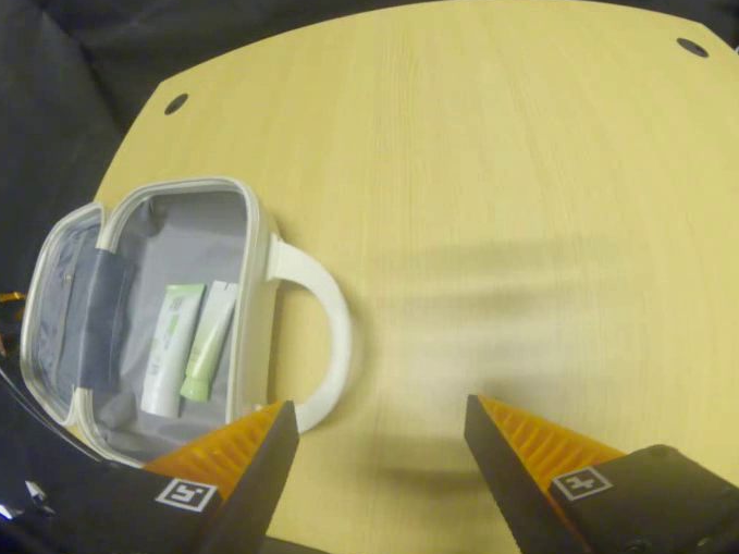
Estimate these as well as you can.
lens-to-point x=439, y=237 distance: 10.1 inches
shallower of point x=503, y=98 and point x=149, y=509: Point x=149, y=509
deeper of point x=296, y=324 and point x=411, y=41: Point x=411, y=41
